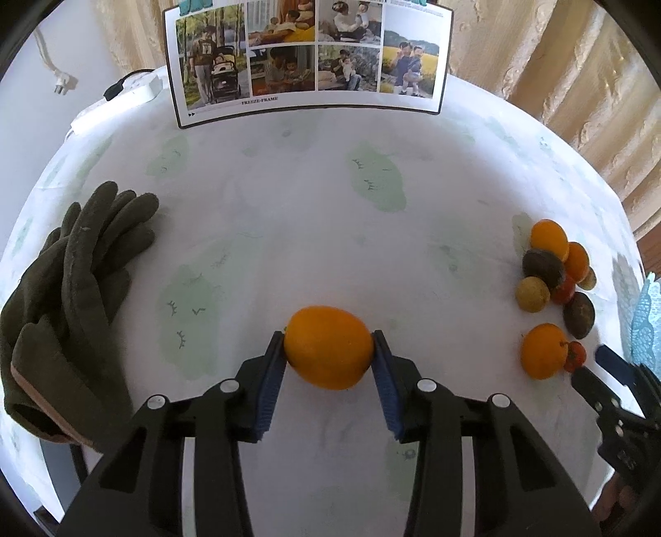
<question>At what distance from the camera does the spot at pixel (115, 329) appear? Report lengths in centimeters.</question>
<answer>12.4 centimeters</answer>
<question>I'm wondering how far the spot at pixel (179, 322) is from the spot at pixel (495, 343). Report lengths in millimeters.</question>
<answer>203 millimeters</answer>
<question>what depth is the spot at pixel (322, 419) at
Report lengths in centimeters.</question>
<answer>11.8 centimeters</answer>
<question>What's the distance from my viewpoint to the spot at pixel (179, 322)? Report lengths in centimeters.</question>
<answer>13.2 centimeters</answer>
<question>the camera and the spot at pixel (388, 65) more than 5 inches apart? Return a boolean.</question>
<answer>true</answer>
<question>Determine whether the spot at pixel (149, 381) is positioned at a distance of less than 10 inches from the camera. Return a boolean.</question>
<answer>true</answer>
